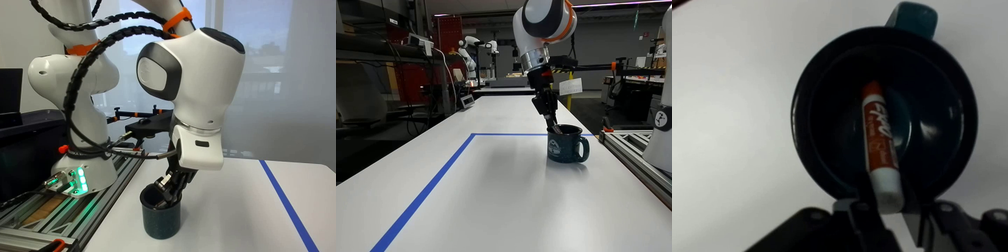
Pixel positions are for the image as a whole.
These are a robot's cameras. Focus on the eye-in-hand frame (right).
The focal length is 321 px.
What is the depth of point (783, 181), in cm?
26.3
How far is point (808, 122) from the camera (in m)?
0.163
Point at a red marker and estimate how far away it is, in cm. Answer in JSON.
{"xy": [877, 131], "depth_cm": 16.9}
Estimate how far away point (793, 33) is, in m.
0.259
